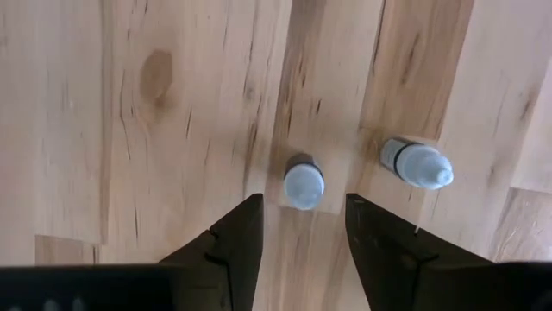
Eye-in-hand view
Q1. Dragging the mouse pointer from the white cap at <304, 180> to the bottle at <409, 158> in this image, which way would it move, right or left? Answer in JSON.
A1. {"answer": "right"}

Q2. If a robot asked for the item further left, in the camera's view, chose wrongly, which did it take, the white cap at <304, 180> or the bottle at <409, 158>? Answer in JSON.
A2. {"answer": "the bottle"}

